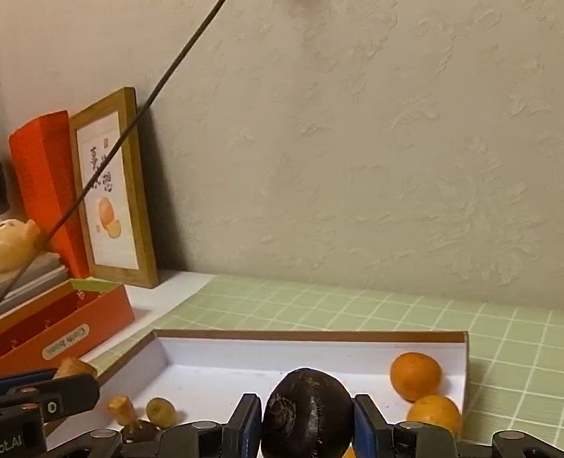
The distance from the camera to the spot at (6,44) is forty-three inches.
The spot at (301,400) is at a depth of five inches.
The distance from the camera to the spot at (97,34) comes out to thirty-one inches.
Along the camera's viewing axis, the spot at (124,455) is three inches out.
Between the spot at (7,268) and the spot at (359,177), the one that lies farther from the camera is the spot at (7,268).
The spot at (418,11) appears at a camera distance of seventeen inches.
